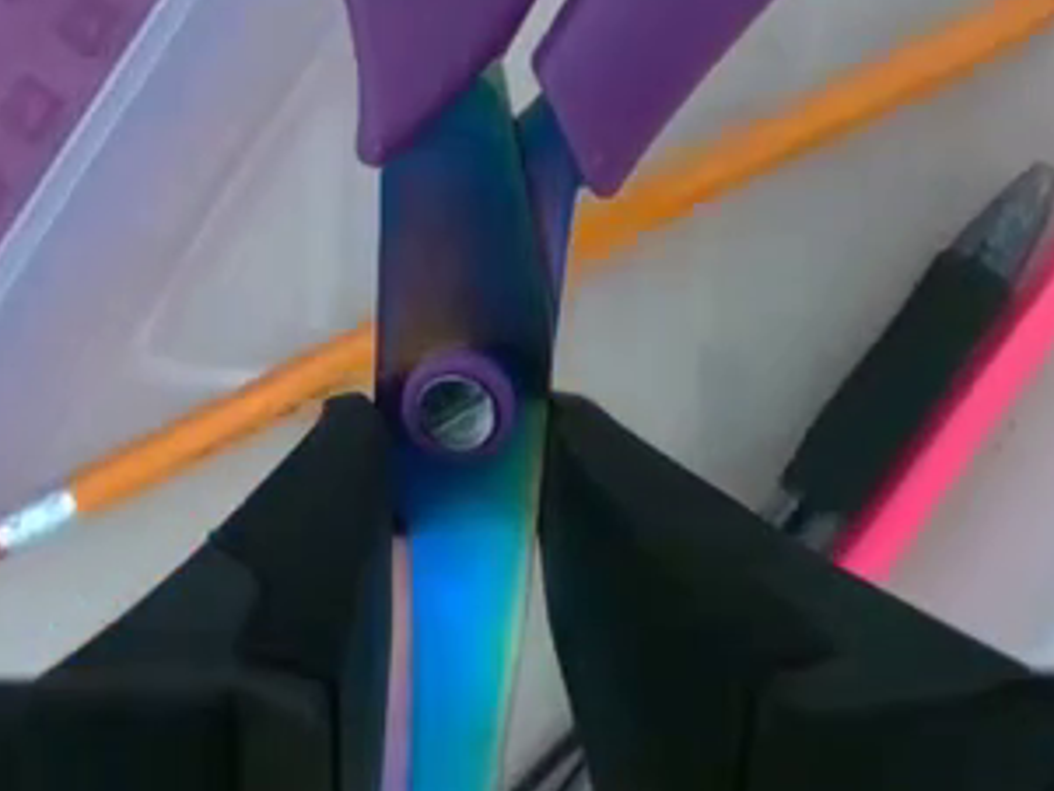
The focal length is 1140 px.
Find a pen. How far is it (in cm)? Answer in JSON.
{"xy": [919, 369], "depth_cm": 15.0}
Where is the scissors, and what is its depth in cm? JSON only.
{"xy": [456, 281], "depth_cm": 9.5}
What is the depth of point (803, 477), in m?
0.155
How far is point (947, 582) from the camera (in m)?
0.156
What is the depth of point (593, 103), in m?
0.090
